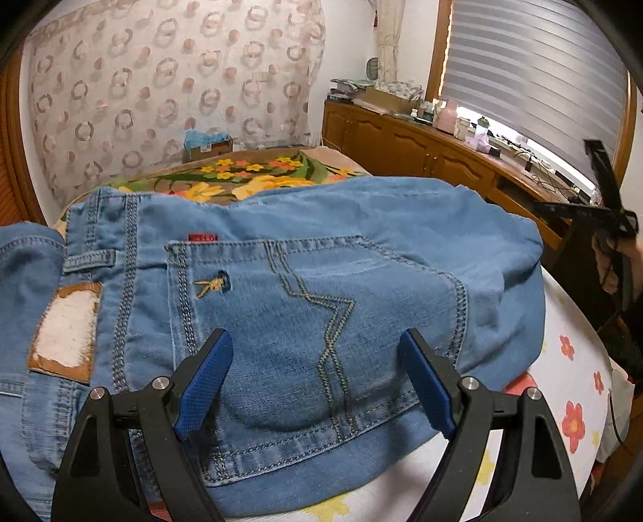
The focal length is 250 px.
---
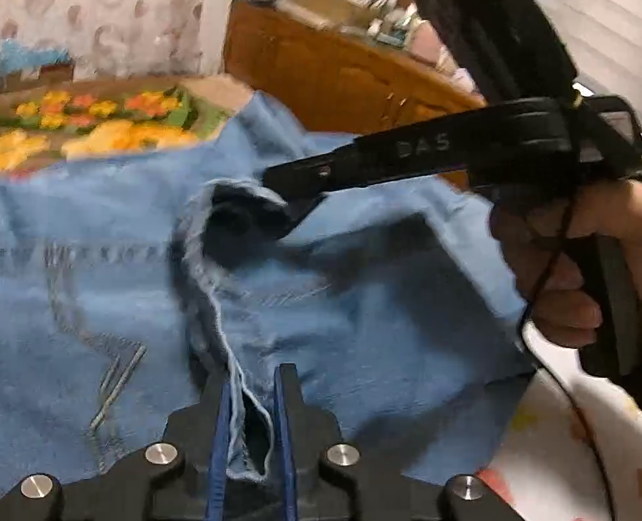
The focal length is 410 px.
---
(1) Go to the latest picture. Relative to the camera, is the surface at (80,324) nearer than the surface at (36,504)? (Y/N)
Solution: N
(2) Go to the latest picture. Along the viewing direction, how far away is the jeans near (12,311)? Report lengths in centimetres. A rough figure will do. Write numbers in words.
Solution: twelve centimetres
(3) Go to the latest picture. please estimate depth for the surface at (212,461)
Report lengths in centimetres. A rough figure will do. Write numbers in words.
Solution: eight centimetres
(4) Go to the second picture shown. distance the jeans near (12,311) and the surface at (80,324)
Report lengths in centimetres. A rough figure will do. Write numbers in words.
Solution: three centimetres
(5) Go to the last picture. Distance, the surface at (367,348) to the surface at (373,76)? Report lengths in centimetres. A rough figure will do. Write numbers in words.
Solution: one hundred thirty-eight centimetres
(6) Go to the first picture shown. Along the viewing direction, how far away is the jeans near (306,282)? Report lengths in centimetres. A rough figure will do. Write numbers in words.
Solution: fourteen centimetres
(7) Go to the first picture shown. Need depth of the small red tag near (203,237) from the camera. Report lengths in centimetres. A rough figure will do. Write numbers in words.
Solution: fifteen centimetres
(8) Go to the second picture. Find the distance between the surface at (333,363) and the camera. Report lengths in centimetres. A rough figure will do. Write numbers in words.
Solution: sixteen centimetres
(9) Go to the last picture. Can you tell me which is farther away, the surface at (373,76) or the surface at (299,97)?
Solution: the surface at (299,97)
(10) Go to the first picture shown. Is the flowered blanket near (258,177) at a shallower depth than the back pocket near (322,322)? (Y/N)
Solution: N
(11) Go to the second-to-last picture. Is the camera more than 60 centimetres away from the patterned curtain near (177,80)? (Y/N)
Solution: Y
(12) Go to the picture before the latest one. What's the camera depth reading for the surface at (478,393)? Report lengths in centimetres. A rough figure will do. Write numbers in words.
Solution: six centimetres
